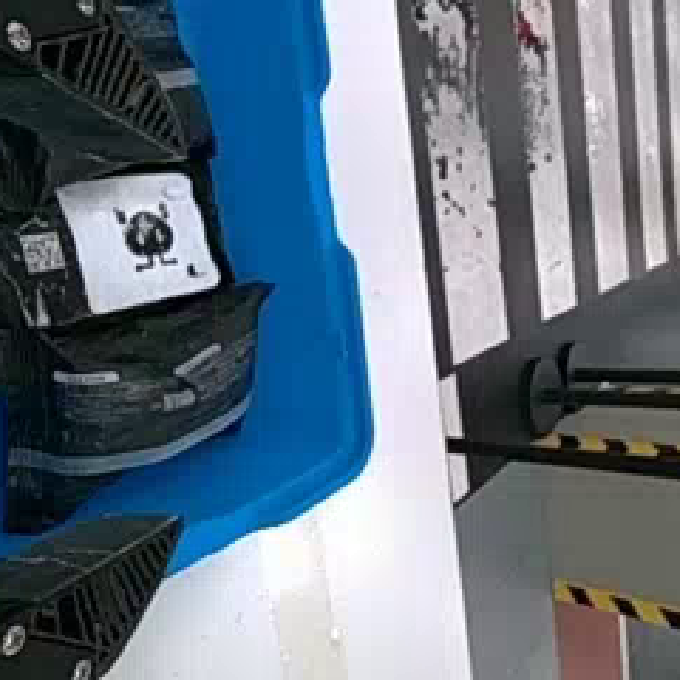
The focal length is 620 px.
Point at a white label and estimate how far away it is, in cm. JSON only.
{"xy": [137, 219], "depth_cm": 25.4}
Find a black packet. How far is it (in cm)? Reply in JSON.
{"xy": [128, 386], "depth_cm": 23.1}
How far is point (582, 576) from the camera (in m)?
2.531
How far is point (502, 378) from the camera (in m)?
2.292
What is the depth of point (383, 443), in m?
0.460
